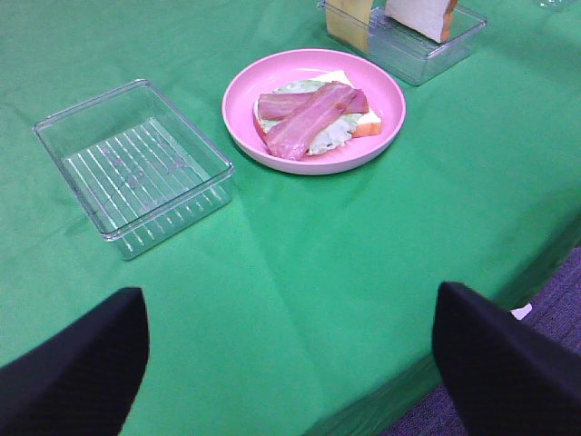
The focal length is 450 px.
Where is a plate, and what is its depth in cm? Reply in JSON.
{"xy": [269, 73], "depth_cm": 57.5}
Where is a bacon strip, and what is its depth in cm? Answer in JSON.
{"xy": [289, 140], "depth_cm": 48.5}
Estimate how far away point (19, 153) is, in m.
0.516
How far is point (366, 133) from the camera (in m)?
0.512
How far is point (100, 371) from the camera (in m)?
0.093
